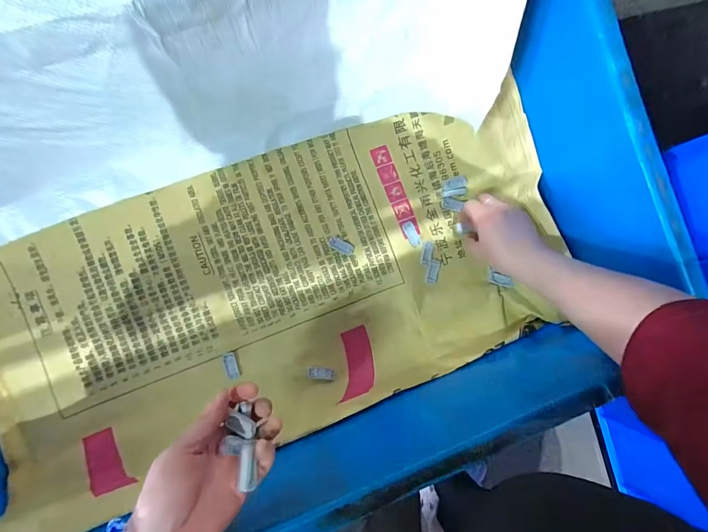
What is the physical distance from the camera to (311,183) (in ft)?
1.700

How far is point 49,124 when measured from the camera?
38.5 centimetres

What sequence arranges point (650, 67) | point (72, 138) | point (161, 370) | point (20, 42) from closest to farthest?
point (20, 42)
point (72, 138)
point (161, 370)
point (650, 67)

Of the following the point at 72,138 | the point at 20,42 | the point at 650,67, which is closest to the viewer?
the point at 20,42

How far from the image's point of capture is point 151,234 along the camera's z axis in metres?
0.487

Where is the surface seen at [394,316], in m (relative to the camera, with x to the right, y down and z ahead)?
(0.056, 0.070, 0.525)

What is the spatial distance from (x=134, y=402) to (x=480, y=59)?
58.6 centimetres

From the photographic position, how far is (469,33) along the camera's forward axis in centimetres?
40.2

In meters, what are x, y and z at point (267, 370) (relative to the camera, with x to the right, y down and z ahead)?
(-0.114, 0.138, 0.496)

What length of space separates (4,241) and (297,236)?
1.139 ft

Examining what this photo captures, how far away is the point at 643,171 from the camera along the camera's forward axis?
1.157 ft

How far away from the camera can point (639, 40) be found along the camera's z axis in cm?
63.9

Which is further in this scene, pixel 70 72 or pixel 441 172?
pixel 441 172

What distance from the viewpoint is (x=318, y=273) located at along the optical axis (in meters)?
0.517

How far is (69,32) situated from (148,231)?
0.231 meters

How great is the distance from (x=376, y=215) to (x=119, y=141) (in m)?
0.326

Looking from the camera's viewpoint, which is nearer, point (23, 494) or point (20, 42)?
point (20, 42)

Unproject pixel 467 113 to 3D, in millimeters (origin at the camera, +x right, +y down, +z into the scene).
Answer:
(140, -187, 460)

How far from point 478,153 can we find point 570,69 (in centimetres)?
16.3

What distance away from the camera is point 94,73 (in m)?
0.359

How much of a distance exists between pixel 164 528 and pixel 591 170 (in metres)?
0.505

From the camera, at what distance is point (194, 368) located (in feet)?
1.609

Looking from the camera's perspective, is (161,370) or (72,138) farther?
(161,370)
